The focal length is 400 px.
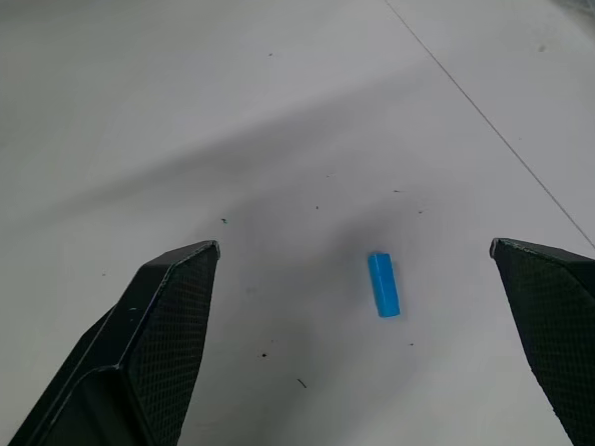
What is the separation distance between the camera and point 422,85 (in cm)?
28.8

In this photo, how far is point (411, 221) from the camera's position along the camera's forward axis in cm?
22.6

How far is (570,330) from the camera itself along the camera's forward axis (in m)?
0.07

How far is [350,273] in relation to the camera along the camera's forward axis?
7.91 inches

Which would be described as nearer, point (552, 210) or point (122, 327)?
point (122, 327)

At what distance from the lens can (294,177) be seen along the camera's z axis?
22.0cm

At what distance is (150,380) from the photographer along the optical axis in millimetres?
63

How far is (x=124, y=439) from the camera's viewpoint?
0.200 ft

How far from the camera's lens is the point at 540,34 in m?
0.36

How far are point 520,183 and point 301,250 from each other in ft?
0.58

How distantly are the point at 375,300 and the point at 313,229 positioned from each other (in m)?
0.05

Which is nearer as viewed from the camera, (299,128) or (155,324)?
(155,324)

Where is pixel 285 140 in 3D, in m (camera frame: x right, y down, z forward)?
(-0.007, -0.048, 0.229)

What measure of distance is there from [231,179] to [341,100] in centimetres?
9.7

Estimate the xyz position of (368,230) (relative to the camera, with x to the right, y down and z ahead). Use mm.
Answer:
(39, 4, 216)

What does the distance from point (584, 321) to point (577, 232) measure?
0.821 ft

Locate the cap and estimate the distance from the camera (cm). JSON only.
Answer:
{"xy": [384, 284], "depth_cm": 18.9}

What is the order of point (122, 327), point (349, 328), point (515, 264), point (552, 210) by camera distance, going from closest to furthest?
point (122, 327) → point (515, 264) → point (349, 328) → point (552, 210)
